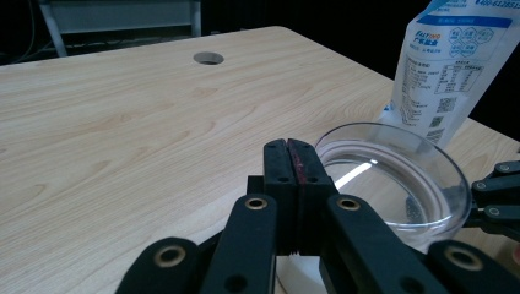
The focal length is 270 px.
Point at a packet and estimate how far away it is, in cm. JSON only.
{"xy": [462, 33], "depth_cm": 22.2}
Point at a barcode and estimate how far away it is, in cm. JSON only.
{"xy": [447, 103], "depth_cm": 26.0}
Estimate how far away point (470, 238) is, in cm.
23.8
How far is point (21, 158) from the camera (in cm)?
23.6
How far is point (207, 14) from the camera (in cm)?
189.9
